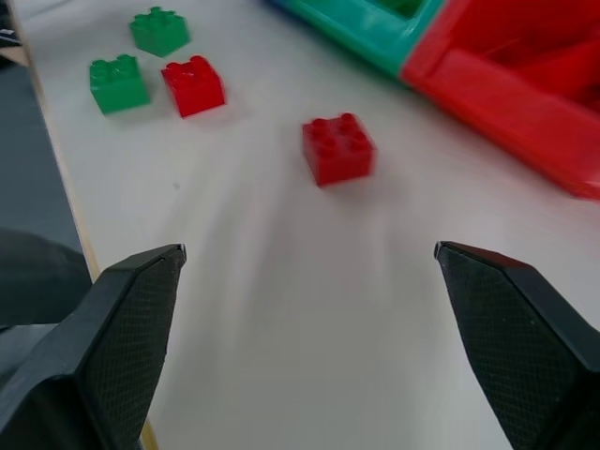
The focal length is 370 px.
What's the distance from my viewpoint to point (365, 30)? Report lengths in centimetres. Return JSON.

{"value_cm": 23.0}

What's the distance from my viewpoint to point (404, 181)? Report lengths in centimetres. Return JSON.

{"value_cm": 19.6}

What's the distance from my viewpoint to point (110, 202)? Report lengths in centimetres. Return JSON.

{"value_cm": 19.8}

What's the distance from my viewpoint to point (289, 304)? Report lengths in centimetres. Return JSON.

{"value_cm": 15.8}

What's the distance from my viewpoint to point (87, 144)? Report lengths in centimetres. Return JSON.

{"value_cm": 22.8}

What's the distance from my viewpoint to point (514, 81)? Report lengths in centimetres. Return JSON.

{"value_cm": 18.2}

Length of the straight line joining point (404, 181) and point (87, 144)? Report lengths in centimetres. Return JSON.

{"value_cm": 19.0}

